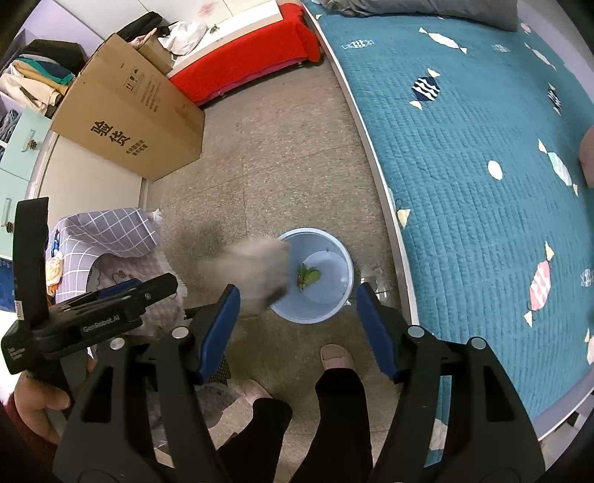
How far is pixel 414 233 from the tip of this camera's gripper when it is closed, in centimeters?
30.3

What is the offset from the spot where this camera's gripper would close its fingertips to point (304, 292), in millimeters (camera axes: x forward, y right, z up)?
(670, 22, -191)

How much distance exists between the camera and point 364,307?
10.3cm

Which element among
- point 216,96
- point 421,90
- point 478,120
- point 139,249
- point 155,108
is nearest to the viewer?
point 478,120

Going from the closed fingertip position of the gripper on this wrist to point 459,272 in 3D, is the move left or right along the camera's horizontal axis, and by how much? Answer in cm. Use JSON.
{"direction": "right", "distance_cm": 27.1}

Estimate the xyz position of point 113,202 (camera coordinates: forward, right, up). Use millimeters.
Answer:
(958, -1032, 148)

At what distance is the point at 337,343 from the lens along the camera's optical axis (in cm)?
74.5

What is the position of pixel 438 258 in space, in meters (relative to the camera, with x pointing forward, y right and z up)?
(0.330, 0.235, -0.048)

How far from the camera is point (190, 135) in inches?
42.15

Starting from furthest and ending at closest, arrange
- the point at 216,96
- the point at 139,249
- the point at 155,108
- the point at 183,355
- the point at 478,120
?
the point at 216,96
the point at 155,108
the point at 139,249
the point at 478,120
the point at 183,355

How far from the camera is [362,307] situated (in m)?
0.106

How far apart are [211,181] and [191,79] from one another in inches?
23.88

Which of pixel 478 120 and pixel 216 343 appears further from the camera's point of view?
pixel 478 120

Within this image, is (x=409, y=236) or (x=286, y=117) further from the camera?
(x=286, y=117)

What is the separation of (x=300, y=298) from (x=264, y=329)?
0.771 ft

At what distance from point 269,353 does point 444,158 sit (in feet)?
2.853

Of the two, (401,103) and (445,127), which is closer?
(445,127)

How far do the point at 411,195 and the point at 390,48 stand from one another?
18.15 inches

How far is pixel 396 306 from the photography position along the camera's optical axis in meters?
0.710

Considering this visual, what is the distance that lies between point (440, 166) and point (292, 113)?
0.850 meters

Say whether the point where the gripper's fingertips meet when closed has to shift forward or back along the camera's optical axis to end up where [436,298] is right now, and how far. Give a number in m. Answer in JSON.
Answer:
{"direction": "forward", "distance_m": 0.188}

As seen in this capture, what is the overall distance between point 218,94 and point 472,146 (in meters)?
1.298

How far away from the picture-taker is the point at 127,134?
2.615ft

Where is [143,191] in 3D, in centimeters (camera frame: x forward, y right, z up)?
(120.2, -99.3, 23.8)

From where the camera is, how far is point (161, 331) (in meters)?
0.355

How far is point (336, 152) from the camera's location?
0.905 meters

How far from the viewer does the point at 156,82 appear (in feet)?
2.590
